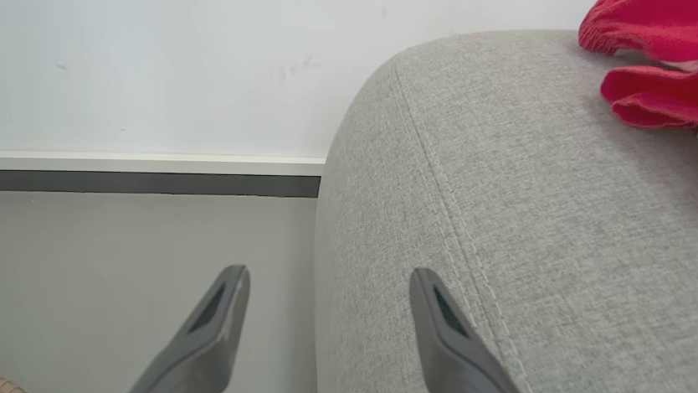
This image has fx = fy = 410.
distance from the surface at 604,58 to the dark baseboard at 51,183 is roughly 69.1 cm
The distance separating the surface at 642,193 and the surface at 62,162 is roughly 66.7 cm.
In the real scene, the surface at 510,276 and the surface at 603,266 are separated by 2.7 cm, point to point.
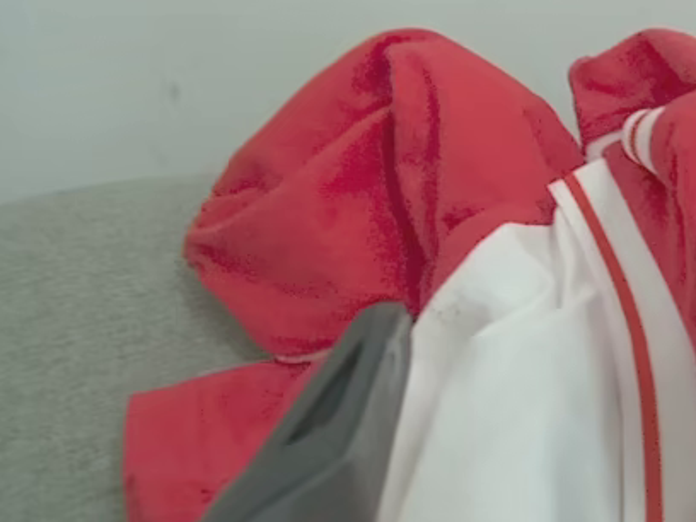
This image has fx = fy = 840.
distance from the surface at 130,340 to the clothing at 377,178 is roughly 8.8 cm
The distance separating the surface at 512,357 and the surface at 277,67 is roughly 44.6 cm.
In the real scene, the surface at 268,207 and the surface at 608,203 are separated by 9.4 cm, point to point.
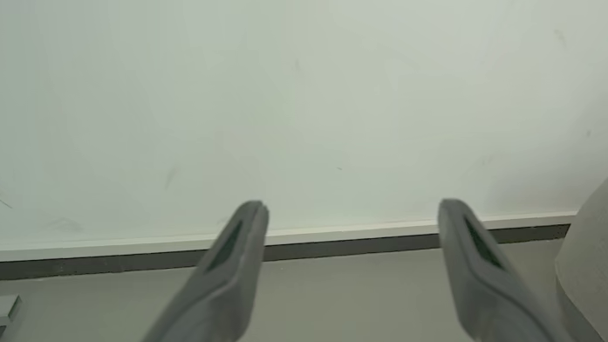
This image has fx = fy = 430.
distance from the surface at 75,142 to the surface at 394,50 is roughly 50.6 cm
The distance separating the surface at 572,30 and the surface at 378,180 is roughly 40.9 cm.
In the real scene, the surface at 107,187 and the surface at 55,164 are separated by 8.1 cm, point to point.
